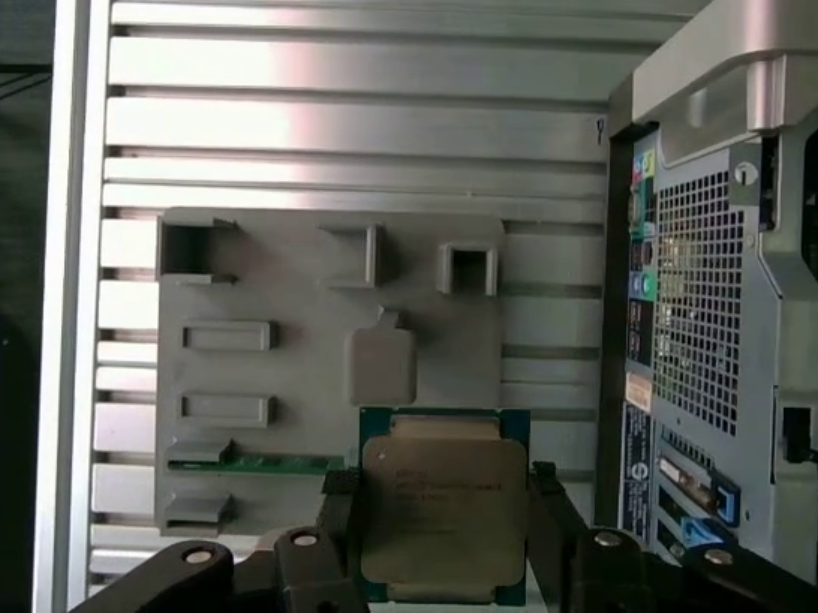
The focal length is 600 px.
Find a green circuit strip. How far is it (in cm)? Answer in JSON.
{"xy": [238, 463], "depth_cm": 36.0}
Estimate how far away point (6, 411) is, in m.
1.234
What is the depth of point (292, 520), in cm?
37.7
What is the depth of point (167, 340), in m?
0.378
